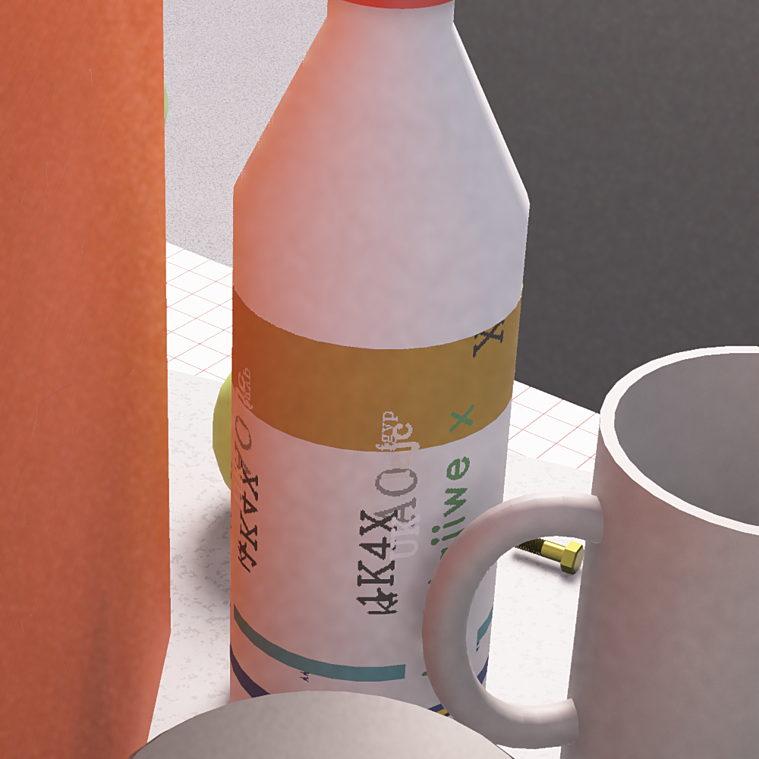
What's the spatial distance between the mug at pixel (637, 577) and the bolt at pixel (557, 552) in centimetres? approximately 13.3 centimeters
Say the depth of the bolt at pixel (557, 552). (in centimetres) approximately 54.5 centimeters
At what distance from the camera does point (722, 341) appear in centimetres? approximately 92.2 centimeters
Which one is less deep in the scene, point (28, 275) or the mug at pixel (637, 577)? point (28, 275)
